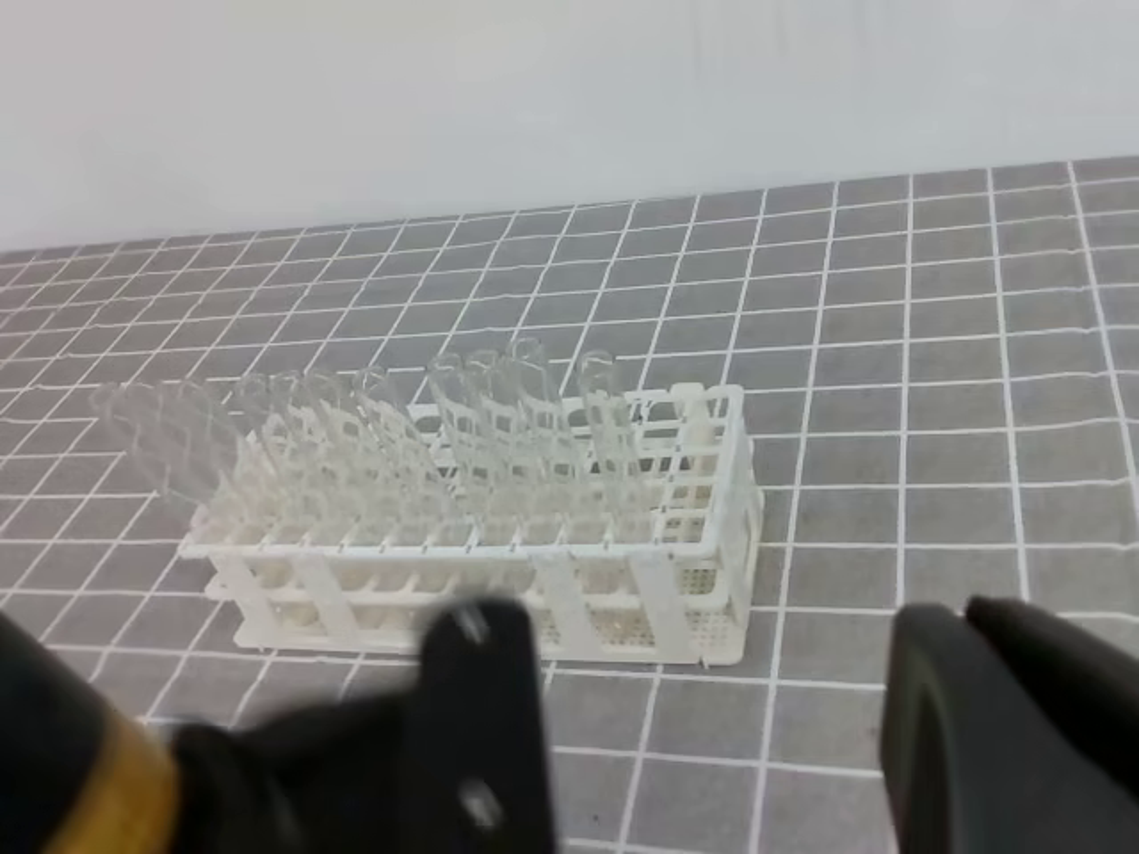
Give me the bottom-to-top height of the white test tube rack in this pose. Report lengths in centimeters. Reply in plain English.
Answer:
It stands 6.9 cm high.
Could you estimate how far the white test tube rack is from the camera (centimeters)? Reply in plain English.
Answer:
Around 42.2 cm.
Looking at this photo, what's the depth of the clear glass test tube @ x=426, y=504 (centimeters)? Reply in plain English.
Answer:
Approximately 47.6 cm.
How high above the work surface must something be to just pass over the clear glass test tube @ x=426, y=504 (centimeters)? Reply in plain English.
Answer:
It reaches 6.5 cm.
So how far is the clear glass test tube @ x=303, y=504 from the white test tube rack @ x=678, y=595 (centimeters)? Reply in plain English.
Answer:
~18.1 cm
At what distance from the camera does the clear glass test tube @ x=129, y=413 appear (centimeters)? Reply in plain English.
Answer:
Roughly 71.6 cm from the viewpoint.
